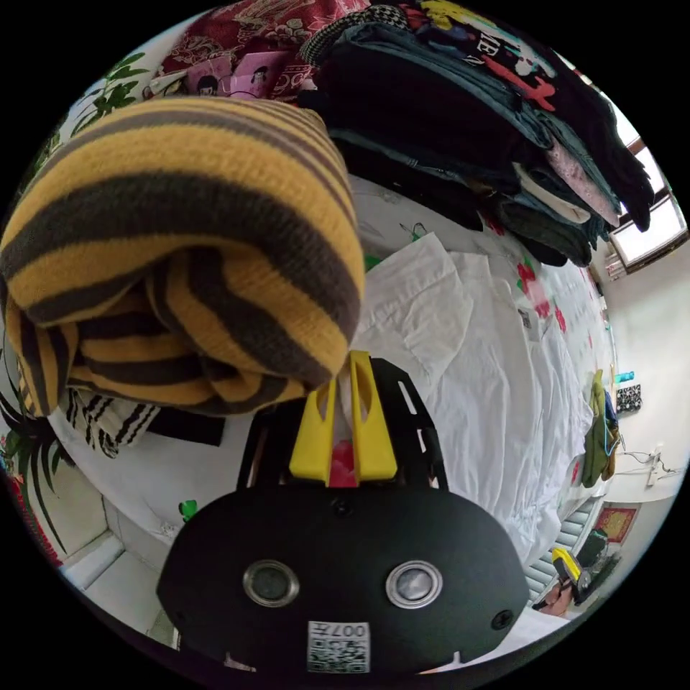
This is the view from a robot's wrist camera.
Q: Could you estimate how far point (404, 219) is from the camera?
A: Its depth is about 27.7 cm.
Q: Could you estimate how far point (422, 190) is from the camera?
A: Its depth is about 28.6 cm.
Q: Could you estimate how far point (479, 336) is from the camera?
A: Its depth is about 26.4 cm.
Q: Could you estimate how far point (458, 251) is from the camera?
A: Its depth is about 29.7 cm.
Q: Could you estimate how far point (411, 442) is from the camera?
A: Its depth is about 7.0 cm.
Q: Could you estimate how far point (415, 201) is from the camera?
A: Its depth is about 30.1 cm.
